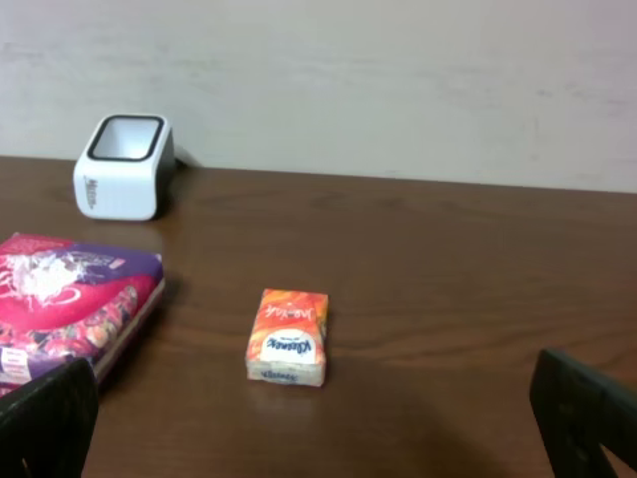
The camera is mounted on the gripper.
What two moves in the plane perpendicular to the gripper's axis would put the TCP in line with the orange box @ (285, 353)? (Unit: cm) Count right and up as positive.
-1.5, -11.8

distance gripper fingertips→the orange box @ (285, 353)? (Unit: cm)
19.7

